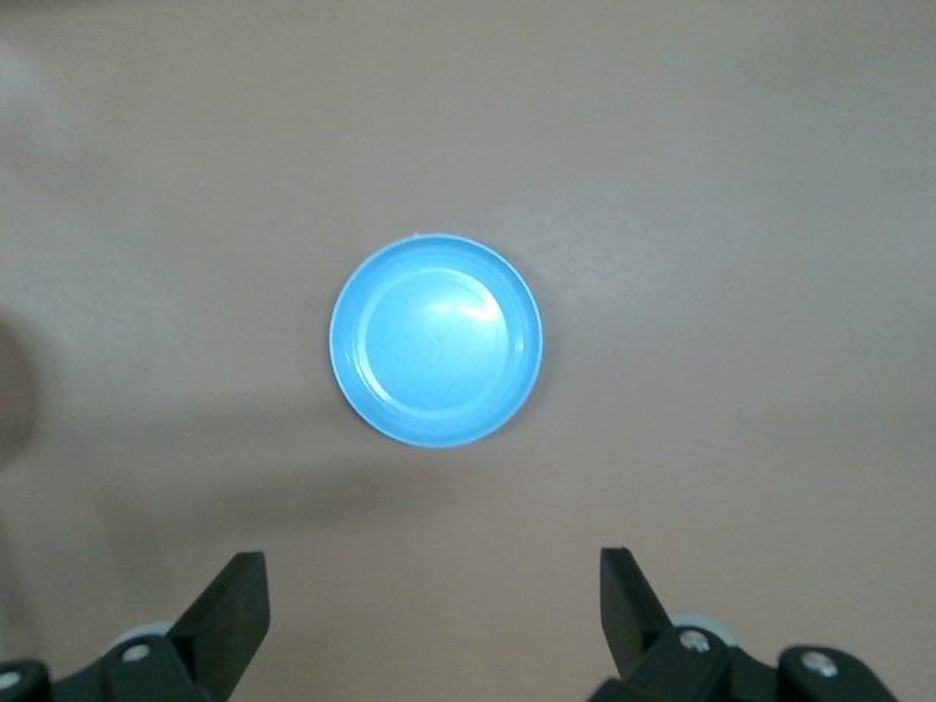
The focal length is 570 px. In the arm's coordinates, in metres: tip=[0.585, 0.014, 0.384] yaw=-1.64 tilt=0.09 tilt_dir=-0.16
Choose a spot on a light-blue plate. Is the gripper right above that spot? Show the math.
Light-blue plate: at (436, 325)
Where the gripper would land: (453, 403)
Gap right in the image ≈ -0.016 m
Gap up in the image ≈ 0.075 m
Image right, in the arm's axes = (cos(yaw), sin(yaw)) = (cos(-1.64), sin(-1.64)) = (-0.069, -0.998)
Image up, in the arm's axes = (-sin(yaw), cos(yaw)) = (0.998, -0.069)
Move = gap right × image right + gap up × image up = -0.016 × (-0.069, -0.998) + 0.075 × (0.998, -0.069) = (0.076, 0.011) m
Target = tip + move = (0.585, 0.014) + (0.076, 0.011) = (0.661, 0.025) m
Length of the move = √(0.076² + 0.011²) = 0.077 m
Lined up (within 0.02 m)? 0.077 ≥ 0.02, so no
